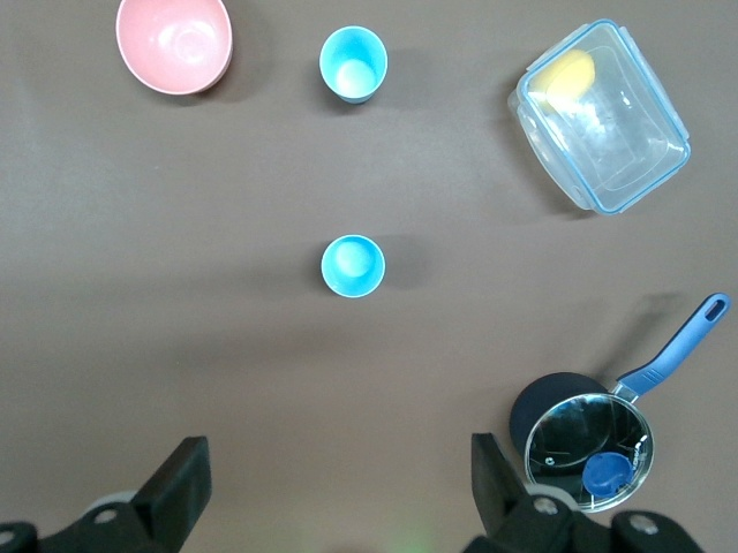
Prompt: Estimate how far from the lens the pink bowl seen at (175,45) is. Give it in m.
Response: about 0.553 meters

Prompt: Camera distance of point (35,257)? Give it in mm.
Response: about 615 millimeters

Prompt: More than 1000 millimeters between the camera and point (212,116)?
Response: no

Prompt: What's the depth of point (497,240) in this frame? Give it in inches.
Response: about 24.6 inches

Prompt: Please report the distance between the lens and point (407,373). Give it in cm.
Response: about 65.5 centimeters

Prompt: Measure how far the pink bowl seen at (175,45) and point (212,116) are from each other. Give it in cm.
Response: about 9.2 centimeters

